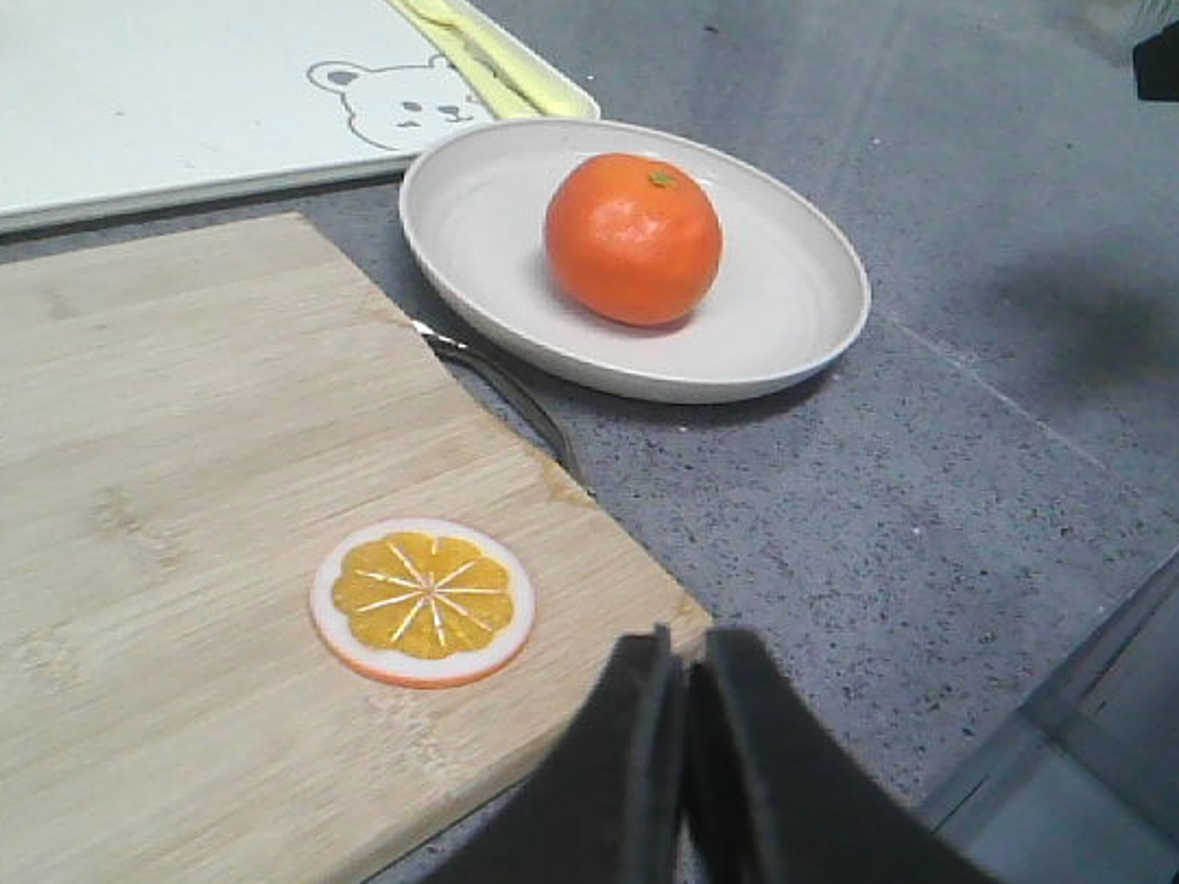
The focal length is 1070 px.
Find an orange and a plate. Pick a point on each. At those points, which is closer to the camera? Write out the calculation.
Orange: at (632, 230), depth ~ 40.3 cm
Plate: at (787, 304), depth ~ 47.7 cm
Compare the depths: 40.3 < 47.7
Closer to the camera: orange
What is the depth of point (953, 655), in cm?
34.4
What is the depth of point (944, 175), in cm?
63.7
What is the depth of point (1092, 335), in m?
0.53
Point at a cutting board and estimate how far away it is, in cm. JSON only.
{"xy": [210, 402], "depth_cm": 32.7}
